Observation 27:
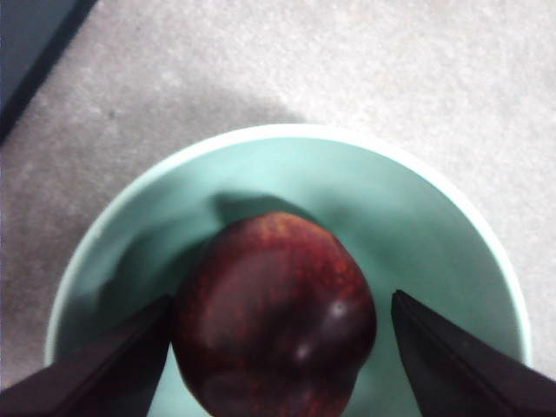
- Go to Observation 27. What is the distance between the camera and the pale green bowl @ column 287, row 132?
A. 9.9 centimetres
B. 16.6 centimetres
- A
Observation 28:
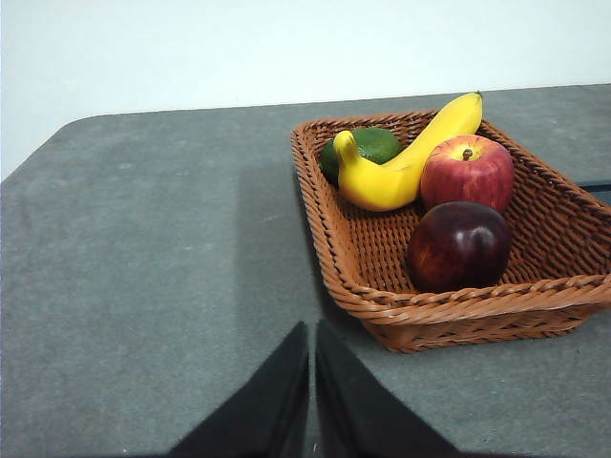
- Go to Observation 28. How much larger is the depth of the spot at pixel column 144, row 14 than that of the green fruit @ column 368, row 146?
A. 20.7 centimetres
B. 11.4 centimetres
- A
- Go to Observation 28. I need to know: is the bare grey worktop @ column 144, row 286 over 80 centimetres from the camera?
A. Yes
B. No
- B
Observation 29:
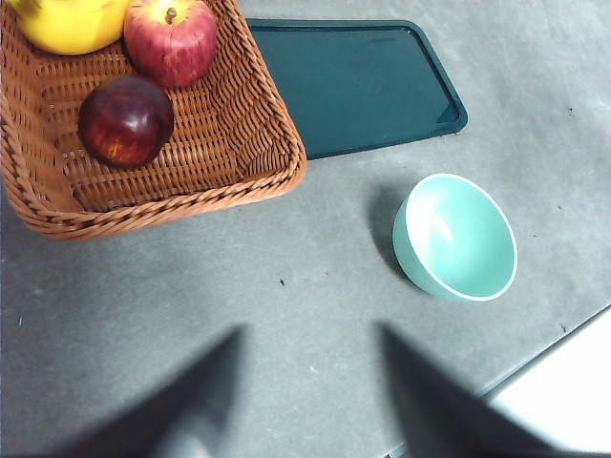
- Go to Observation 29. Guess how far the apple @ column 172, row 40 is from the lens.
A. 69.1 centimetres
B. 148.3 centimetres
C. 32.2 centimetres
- C
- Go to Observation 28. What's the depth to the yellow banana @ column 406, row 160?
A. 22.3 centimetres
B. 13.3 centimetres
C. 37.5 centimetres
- C
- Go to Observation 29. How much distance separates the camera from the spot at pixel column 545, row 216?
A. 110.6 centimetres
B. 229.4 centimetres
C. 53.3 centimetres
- C
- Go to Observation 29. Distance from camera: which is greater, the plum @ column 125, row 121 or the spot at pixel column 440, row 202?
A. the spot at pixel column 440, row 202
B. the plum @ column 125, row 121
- A
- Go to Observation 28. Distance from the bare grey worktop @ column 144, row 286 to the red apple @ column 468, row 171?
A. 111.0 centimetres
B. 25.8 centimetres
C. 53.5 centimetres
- B
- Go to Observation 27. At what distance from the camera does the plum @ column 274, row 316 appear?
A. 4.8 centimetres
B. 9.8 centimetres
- B
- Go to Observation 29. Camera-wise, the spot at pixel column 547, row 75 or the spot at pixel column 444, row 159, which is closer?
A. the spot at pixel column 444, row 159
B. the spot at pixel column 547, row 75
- A
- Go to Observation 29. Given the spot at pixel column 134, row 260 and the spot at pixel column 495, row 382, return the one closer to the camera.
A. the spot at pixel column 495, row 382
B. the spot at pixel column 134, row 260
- B
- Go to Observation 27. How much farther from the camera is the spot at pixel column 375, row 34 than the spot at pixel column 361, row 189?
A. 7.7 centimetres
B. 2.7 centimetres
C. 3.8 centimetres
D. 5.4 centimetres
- C
